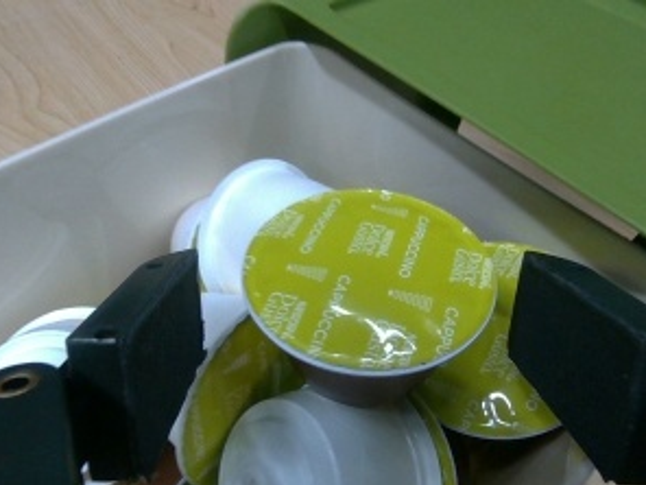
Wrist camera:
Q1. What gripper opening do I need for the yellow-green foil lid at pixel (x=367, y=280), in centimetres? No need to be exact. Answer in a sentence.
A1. The yellow-green foil lid at pixel (x=367, y=280) is approximately 5 cm in width.

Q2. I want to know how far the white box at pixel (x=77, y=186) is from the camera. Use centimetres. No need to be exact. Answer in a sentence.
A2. The depth of the white box at pixel (x=77, y=186) is 13 cm.

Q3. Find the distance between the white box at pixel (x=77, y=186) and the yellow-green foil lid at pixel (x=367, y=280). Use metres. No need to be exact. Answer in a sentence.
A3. The actual distance between the white box at pixel (x=77, y=186) and the yellow-green foil lid at pixel (x=367, y=280) is close to 0.09 m.

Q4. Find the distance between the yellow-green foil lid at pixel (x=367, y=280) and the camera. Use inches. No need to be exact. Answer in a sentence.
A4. In this image, the depth of the yellow-green foil lid at pixel (x=367, y=280) is roughly 4 in.

